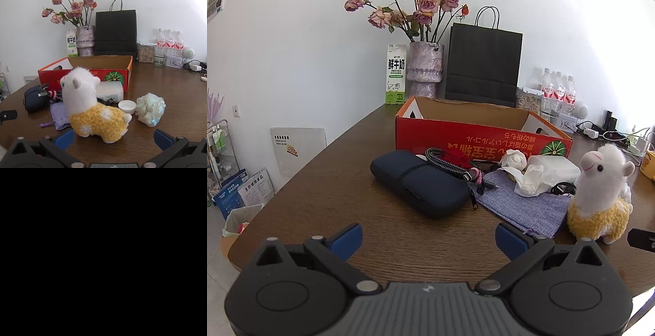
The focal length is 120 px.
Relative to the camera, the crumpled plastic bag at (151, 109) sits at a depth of 0.214 metres.
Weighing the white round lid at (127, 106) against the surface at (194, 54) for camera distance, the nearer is the white round lid at (127, 106).
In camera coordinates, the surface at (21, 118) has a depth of 0.278 metres.
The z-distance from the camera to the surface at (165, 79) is 0.463 metres.
